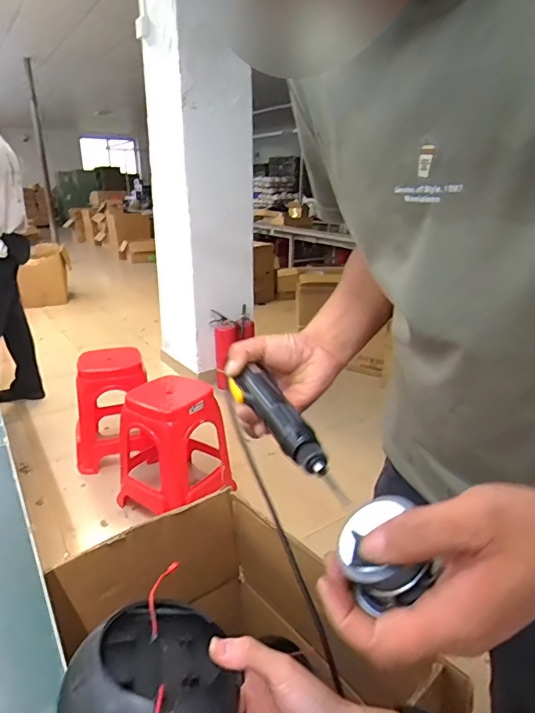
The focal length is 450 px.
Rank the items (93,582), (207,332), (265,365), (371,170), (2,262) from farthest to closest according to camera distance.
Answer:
(207,332) > (2,262) > (93,582) > (265,365) > (371,170)

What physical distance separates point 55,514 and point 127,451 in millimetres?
361

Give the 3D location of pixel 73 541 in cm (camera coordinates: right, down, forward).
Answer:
(-69.0, 65.7, 161.4)

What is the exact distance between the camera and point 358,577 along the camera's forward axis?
0.246 metres

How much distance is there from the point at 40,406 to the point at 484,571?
2768 millimetres

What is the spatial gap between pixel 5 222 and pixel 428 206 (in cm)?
243.6

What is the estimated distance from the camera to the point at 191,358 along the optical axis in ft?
9.027

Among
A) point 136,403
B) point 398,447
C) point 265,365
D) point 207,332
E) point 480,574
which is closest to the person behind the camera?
point 480,574

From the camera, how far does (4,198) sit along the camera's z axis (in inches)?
86.13

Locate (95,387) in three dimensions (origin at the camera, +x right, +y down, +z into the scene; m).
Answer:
(-0.730, 0.131, 1.925)

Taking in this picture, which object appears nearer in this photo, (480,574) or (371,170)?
(480,574)

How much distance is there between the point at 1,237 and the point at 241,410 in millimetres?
2254

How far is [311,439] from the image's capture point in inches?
15.09

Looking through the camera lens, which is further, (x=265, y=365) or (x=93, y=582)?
(x=93, y=582)

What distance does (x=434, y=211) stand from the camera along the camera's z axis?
0.333 meters

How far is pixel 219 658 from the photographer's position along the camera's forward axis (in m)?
0.356

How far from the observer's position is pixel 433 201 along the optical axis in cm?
33.0

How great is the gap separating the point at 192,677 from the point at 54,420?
8.136 ft

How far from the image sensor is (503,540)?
217 millimetres

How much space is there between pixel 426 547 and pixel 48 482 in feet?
6.611

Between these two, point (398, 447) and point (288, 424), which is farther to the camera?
point (398, 447)

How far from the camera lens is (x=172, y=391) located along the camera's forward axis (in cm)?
167.2

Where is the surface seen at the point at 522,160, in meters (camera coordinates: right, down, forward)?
(0.156, -0.120, 0.279)
